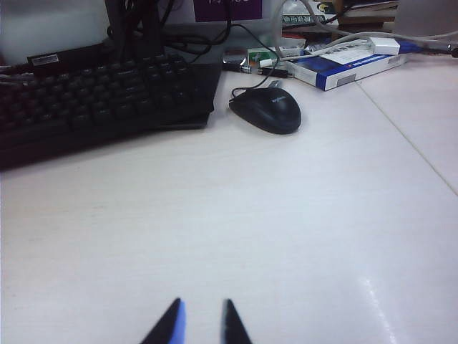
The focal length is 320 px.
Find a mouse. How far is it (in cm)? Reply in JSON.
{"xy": [266, 110], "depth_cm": 39.1}
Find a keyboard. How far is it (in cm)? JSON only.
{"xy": [101, 97], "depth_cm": 38.9}
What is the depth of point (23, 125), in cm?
35.3
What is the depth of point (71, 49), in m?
0.57
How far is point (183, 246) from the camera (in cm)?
26.7
